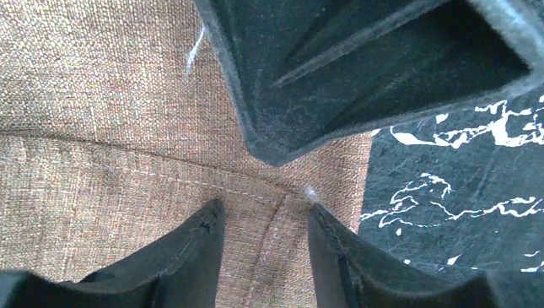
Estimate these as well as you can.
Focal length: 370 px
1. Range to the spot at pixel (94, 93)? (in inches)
4.7 inches
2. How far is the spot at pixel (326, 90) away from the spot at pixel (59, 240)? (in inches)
4.4 inches
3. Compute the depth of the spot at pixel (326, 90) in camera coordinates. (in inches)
3.4 inches
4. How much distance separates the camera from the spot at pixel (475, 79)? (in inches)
2.5 inches
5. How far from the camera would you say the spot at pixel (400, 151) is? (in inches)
6.3 inches
